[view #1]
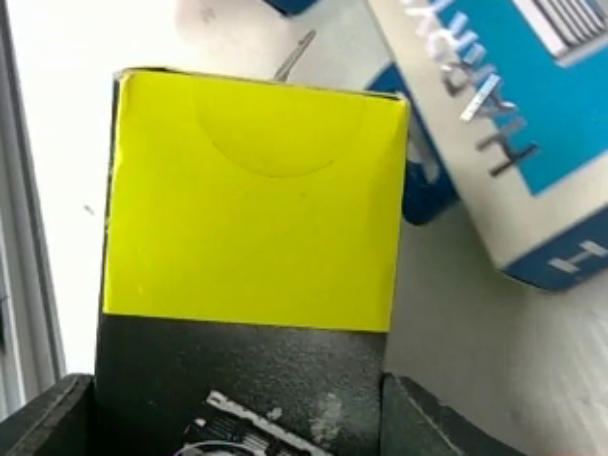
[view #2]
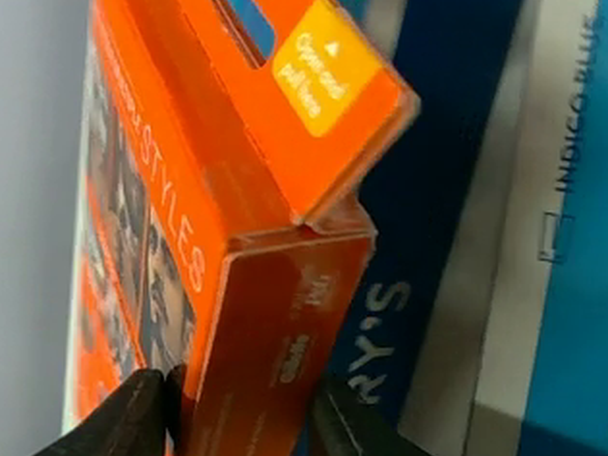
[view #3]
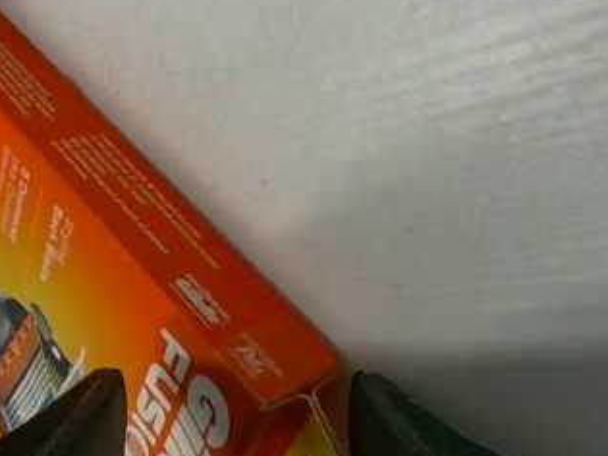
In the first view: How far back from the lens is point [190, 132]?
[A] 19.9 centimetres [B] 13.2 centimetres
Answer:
B
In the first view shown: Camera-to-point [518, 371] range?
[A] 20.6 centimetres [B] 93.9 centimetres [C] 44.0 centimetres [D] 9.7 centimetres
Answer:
A
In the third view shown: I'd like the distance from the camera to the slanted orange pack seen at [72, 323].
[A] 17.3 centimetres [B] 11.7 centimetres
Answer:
A
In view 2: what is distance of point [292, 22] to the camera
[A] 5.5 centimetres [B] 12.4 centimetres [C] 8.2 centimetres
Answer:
B
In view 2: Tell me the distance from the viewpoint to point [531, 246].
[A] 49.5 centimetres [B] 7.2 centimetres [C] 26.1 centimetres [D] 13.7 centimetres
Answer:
D
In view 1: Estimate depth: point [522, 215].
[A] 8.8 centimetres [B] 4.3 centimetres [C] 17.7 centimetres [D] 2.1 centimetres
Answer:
C
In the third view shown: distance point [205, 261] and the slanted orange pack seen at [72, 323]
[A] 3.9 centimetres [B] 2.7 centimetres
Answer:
A
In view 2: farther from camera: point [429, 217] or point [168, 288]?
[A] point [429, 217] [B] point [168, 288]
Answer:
A
